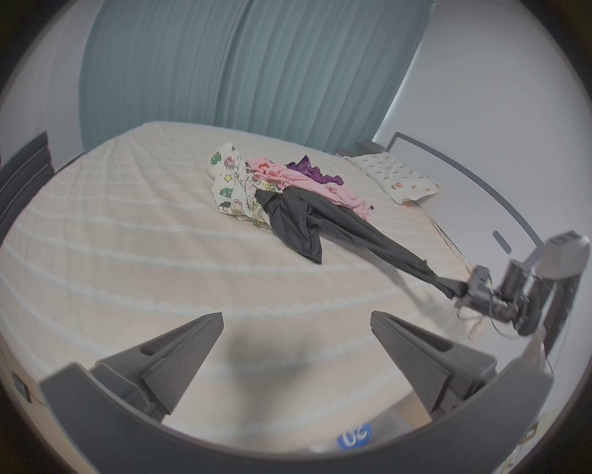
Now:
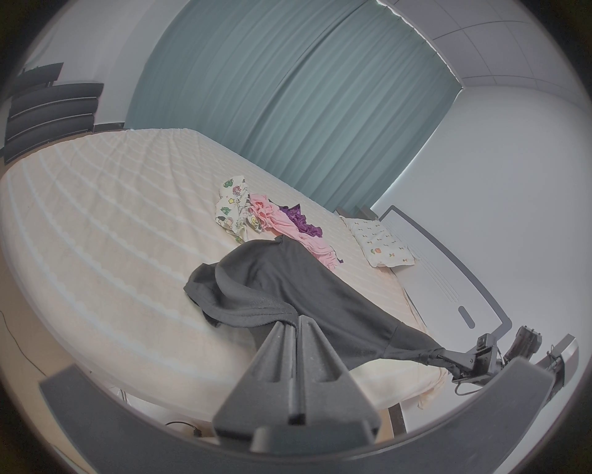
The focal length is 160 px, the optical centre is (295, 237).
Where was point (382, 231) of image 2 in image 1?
[394, 163]
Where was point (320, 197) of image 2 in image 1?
[316, 143]
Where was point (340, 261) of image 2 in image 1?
[371, 208]
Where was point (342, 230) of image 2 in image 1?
[354, 172]
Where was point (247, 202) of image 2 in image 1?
[247, 172]
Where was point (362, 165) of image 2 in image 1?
[352, 96]
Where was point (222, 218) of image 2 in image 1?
[226, 203]
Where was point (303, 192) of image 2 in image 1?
[297, 142]
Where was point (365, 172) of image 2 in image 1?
[358, 102]
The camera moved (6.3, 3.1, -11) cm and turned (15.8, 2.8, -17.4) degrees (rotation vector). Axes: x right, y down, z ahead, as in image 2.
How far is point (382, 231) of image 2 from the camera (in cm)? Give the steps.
Match in image 1: (394, 163)
Lens distortion: too large to triangulate
Depth ≈ 135.1 cm
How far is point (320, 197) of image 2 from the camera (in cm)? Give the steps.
Match in image 1: (316, 143)
Lens distortion: too large to triangulate
Depth ≈ 180.7 cm
